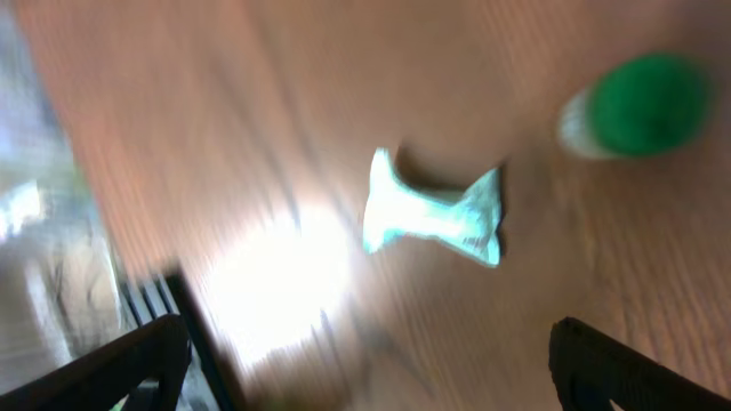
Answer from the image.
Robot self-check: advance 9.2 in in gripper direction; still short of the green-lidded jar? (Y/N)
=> N
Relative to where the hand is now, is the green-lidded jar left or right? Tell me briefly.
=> Should be right.
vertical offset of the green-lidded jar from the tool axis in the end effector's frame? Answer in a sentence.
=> Nudge it 0.8 in up.
